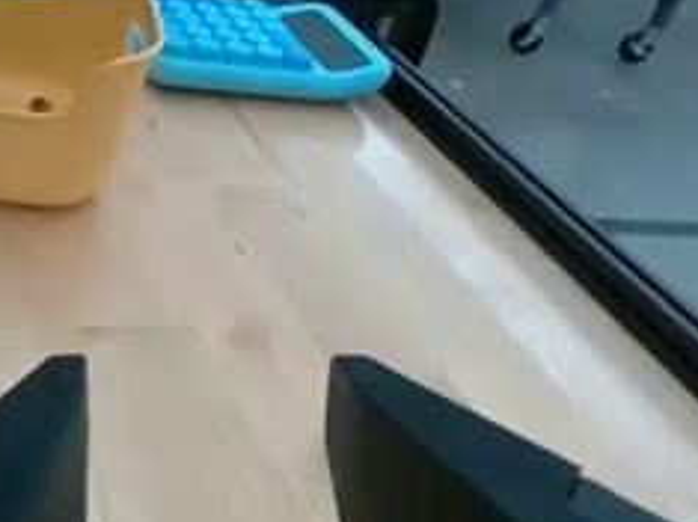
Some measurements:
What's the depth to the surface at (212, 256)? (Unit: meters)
The camera is 0.409 m from the surface at (212, 256).
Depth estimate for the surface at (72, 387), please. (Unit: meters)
0.091 m or so.
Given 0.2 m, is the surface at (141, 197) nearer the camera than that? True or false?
false
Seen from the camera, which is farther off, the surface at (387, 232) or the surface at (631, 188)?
Probably the surface at (631, 188).
